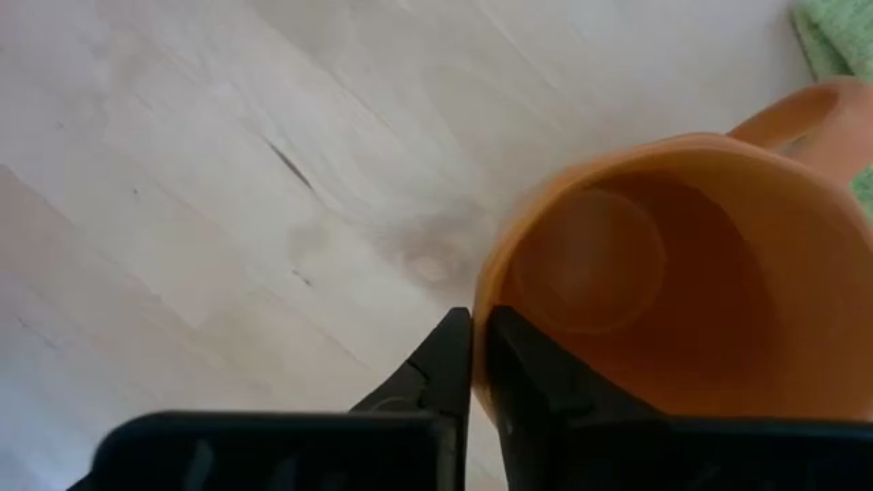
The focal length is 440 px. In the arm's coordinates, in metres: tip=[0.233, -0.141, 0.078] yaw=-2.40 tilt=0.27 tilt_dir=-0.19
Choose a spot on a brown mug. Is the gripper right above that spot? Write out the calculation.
Brown mug: pixel (670, 273)
Where the gripper would land: (496, 270)
Gap right in the picture ≈ 0.064 m
Gap up in the picture ≈ 0.003 m
Picture right, in the arm's axes = (cos(yaw), sin(yaw)) = (cos(-2.40), sin(-2.40)) = (-0.737, -0.675)
Picture up, in the arm's axes = (-sin(yaw), cos(yaw)) = (0.675, -0.737)
Move = gap right × picture right + gap up × picture up = 0.064 × (-0.737, -0.675) + 0.003 × (0.675, -0.737) = (-0.045, -0.045) m
New position = tip + move = (0.233, -0.141) + (-0.045, -0.045) = (0.188, -0.186) m
Length of the move = √((-0.045)² + (-0.045)²) = 0.064 m
Lined up (within 0.02 m)? 0.064 ≥ 0.02, so no
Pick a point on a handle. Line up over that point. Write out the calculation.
Handle: pixel (800, 116)
Where the gripper would land: (496, 270)
Gap right in the picture ≈ 0.085 m
Gap up in the picture ≈ 0.053 m
Picture right, in the arm's axes = (cos(yaw), sin(yaw)) = (cos(-2.40), sin(-2.40)) = (-0.737, -0.675)
Picture up, in the arm's axes = (-sin(yaw), cos(yaw)) = (0.675, -0.737)
Move = gap right × picture right + gap up × picture up = 0.085 × (-0.737, -0.675) + 0.053 × (0.675, -0.737) = (-0.027, -0.096) m
New position = tip + move = (0.233, -0.141) + (-0.027, -0.096) = (0.206, -0.237) m
Length of the move = √((-0.027)² + (-0.096)²) = 0.100 m
Lined up to begin with (within 0.02 m)? 0.100 ≥ 0.02, so no
